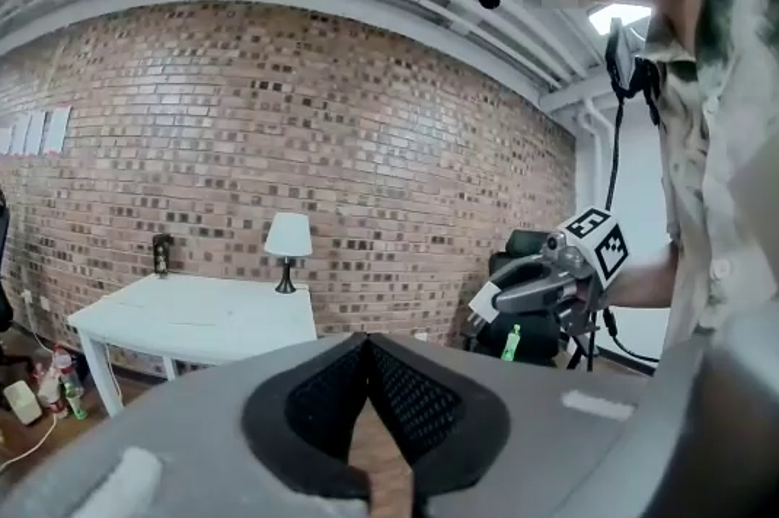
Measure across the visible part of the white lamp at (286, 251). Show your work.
Real size ≈ 16.2 cm
Opposite edges: (266, 245), (302, 257)
Apparent size = √((302 − 266)² + (257 − 245)²) = 38 px
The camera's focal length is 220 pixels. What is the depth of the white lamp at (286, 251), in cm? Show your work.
Depth = focal length × real size / apparent size = 220 × 16.2 / 38 = 93.8 cm
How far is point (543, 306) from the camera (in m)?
0.210
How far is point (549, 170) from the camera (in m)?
1.768
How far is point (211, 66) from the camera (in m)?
0.864
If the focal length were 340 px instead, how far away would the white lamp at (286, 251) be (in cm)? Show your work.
Depth = focal length × real size / apparent size = 340 × 16.2 / 38 = 144.9 cm
